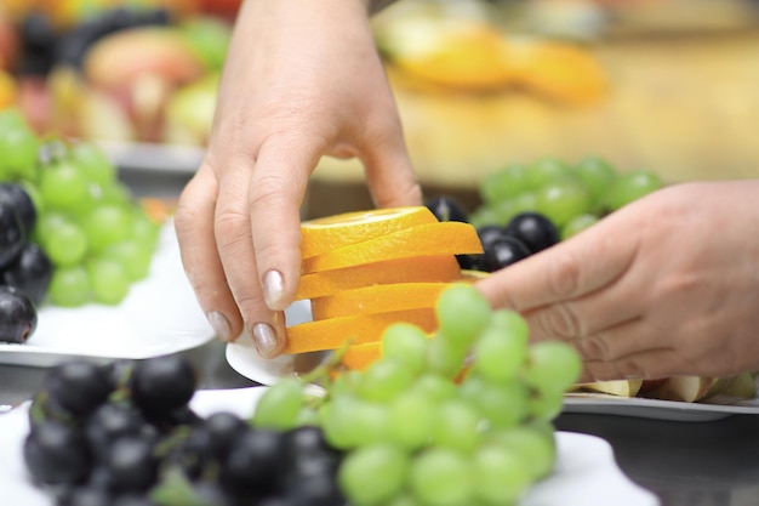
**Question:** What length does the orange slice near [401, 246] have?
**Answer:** The maximum extent of the orange slice near [401, 246] is roughly 2.7 inches.

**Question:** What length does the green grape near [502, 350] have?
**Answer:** The maximum extent of the green grape near [502, 350] is roughly 0.9 inches.

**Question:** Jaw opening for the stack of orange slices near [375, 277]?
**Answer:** Width-wise, the stack of orange slices near [375, 277] comes in at 3.3 inches.

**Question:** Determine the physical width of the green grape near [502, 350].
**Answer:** Measured across, the green grape near [502, 350] comes to 0.6 inches.

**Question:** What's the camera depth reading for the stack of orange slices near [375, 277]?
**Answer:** The stack of orange slices near [375, 277] is at a depth of 25.9 inches.

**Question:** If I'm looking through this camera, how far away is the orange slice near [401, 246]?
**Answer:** From the lens, the orange slice near [401, 246] is about 25.7 inches away.

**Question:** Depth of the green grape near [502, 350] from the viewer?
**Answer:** The depth of the green grape near [502, 350] is 20.6 inches.

